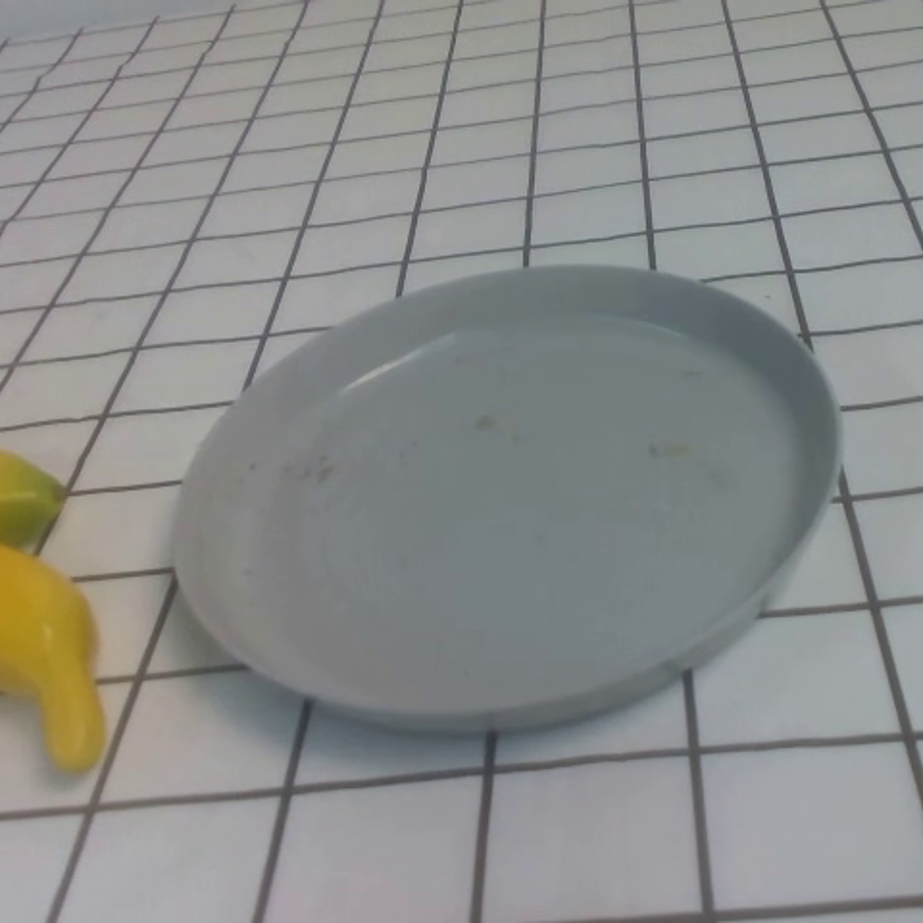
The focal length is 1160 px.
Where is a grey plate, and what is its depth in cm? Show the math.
Location: (516, 491)
Opposite edges: (174, 548), (840, 453)
Size in the image = sqrt((840 - 174)^2 + (548 - 453)^2) = 673 px
Real size: about 19.7 cm
Distance = focal length * real size / size in the image = 1160 * 19.7 / 673 = 34.0 cm
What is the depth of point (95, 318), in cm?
49.7
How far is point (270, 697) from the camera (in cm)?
32.4
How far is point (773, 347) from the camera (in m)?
0.39
